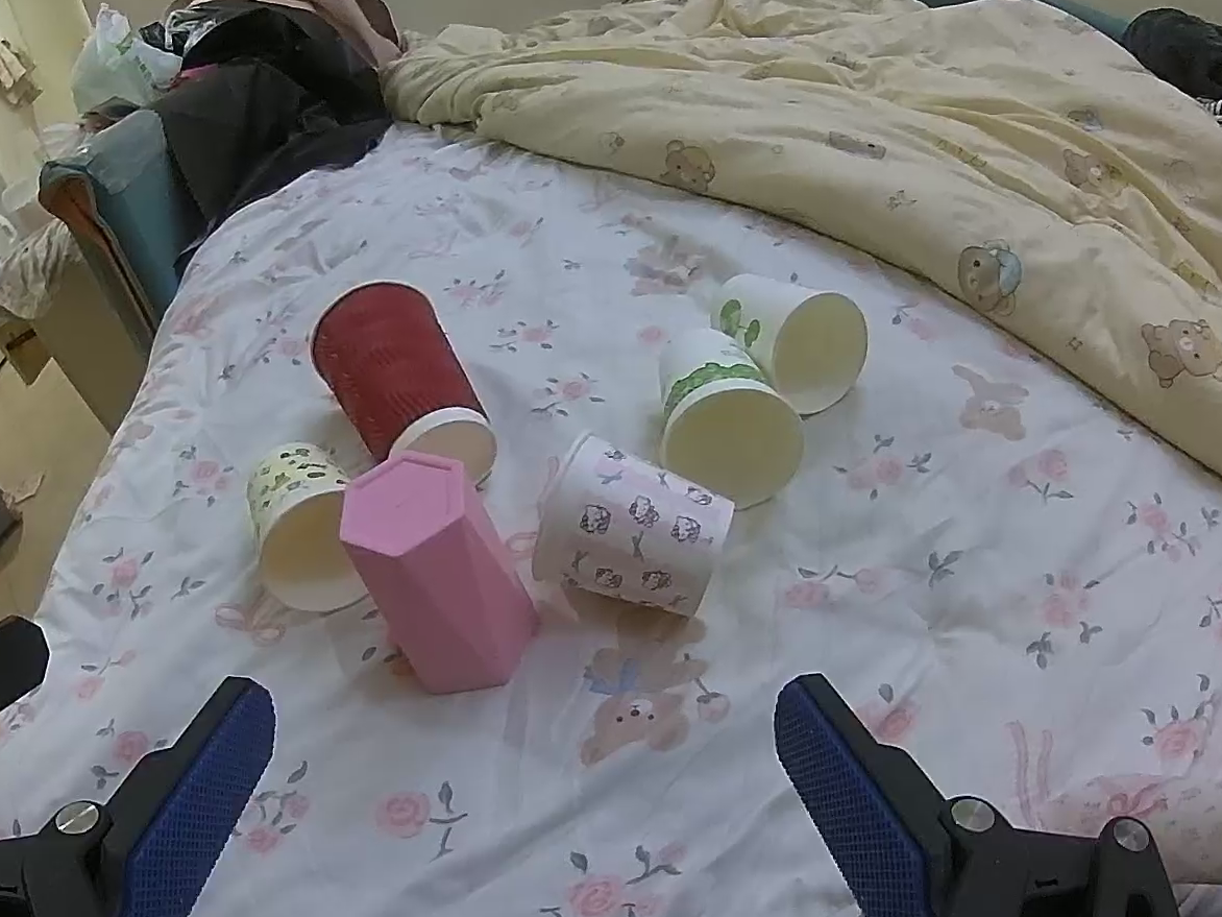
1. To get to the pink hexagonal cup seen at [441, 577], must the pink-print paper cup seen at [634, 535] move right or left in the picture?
Left.
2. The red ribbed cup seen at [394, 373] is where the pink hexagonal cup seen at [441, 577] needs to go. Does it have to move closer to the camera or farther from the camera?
Farther.
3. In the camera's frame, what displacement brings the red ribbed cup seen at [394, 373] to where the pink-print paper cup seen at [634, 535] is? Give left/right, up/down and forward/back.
Right by 11 cm, down by 8 cm and back by 9 cm.
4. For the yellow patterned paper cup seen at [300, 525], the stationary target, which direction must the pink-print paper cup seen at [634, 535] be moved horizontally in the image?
Left.
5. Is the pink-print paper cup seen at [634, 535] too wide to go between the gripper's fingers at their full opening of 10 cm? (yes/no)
No.
